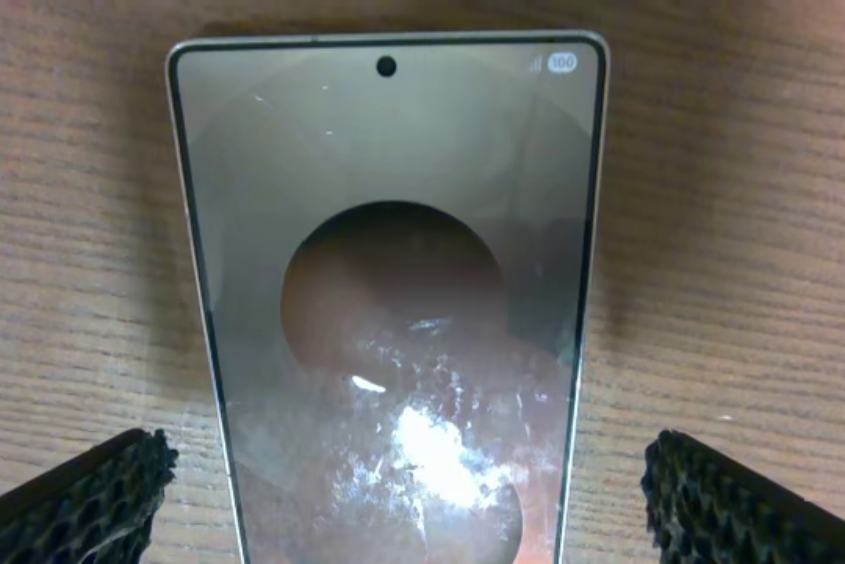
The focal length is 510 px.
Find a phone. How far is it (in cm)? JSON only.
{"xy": [391, 154], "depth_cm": 9.2}
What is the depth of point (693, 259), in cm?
11.1
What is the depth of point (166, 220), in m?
0.11
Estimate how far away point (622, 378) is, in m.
0.12
